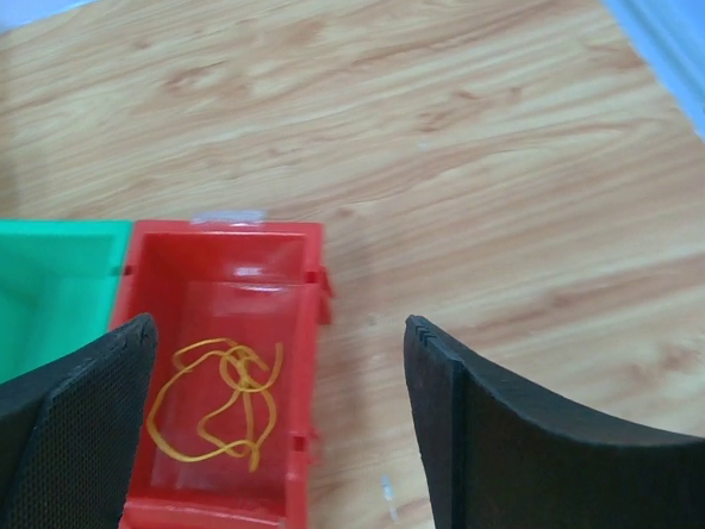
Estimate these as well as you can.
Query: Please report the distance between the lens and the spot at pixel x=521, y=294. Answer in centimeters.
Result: 35.4
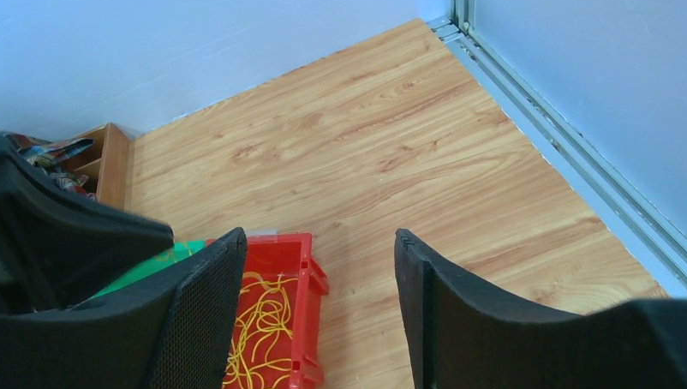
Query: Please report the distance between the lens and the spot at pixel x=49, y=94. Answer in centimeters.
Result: 55.7
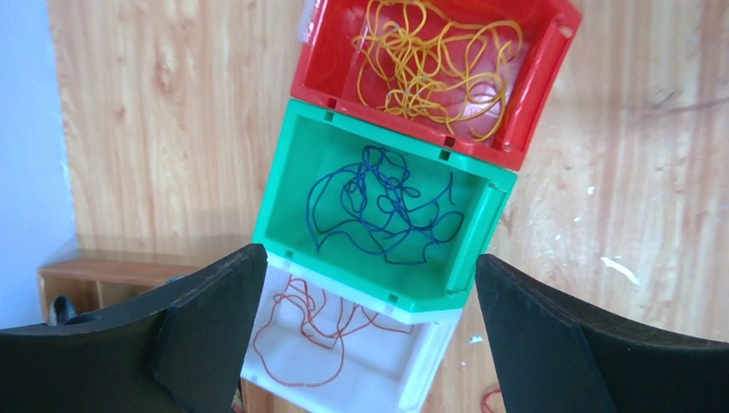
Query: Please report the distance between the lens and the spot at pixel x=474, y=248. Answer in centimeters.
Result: 29.7
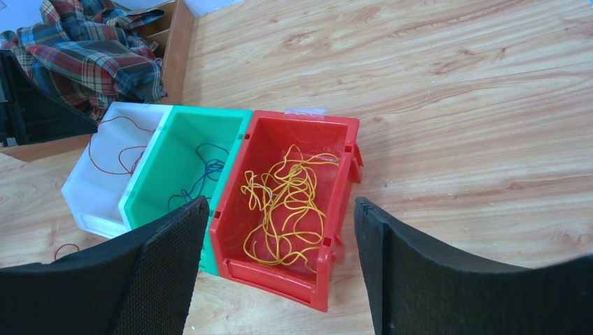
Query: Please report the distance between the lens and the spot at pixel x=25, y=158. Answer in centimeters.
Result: 56.3
